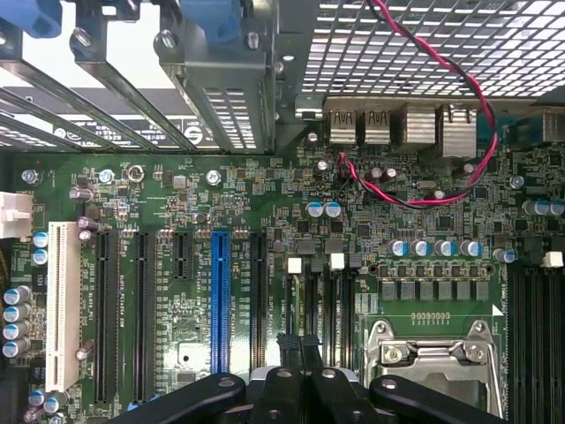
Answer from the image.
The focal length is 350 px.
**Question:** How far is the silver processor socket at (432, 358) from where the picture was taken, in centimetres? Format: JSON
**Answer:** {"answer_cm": 18.5}

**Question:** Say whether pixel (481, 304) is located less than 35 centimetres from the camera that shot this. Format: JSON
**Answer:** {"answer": true}

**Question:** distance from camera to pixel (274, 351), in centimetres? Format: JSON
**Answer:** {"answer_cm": 18.9}

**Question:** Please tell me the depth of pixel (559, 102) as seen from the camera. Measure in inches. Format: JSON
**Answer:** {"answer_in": 6.5}

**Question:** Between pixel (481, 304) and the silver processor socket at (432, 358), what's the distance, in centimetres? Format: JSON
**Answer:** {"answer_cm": 4.2}

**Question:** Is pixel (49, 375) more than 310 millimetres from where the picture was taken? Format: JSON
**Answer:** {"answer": false}

